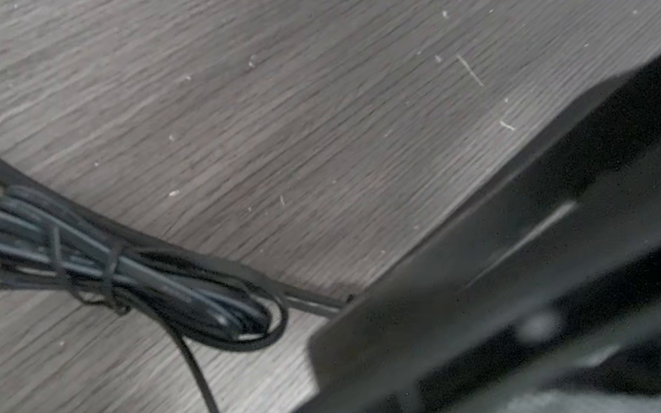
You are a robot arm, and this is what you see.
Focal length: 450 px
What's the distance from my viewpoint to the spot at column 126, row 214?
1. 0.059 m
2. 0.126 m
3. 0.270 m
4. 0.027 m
2
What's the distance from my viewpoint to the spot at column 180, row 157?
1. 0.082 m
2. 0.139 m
2
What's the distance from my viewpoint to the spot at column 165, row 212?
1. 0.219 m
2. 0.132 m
2
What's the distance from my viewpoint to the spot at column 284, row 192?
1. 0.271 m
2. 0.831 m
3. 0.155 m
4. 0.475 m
3
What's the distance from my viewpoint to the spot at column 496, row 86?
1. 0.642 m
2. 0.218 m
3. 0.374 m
2
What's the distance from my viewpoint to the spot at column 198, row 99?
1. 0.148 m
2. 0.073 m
1
